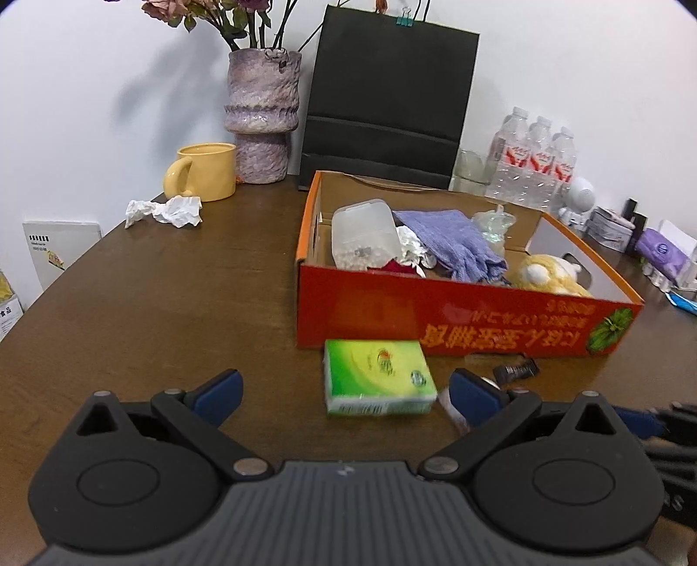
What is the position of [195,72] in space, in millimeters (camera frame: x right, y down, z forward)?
(-311, -454, 505)

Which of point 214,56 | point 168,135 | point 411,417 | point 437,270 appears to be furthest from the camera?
point 168,135

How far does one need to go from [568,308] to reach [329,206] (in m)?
0.29

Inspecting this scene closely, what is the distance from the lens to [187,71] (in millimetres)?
502

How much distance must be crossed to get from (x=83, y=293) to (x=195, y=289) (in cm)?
12.5

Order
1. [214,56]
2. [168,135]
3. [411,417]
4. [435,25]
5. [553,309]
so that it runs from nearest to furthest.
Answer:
[411,417] < [553,309] < [435,25] < [214,56] < [168,135]

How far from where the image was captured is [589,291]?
0.31 m

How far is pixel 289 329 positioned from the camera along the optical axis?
24.9 centimetres

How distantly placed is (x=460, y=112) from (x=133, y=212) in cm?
51.1

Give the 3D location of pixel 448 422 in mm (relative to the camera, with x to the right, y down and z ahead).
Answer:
(67, 85, 194)

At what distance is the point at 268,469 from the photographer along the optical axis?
0.06 metres

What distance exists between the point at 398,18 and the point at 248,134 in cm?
32.0

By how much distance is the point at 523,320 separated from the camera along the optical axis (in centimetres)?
22.1

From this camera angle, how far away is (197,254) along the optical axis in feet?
1.06

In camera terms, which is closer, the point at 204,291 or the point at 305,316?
the point at 305,316

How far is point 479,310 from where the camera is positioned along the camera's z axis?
0.21 metres

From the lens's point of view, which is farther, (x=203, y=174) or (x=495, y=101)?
(x=495, y=101)

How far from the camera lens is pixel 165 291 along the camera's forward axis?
266mm

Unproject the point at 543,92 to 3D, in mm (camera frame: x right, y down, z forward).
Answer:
(417, -422, 500)

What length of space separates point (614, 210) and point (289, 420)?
0.92 meters

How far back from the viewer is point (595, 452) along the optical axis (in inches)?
1.99

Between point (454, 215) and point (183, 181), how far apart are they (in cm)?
38.3

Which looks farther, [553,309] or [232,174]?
[232,174]
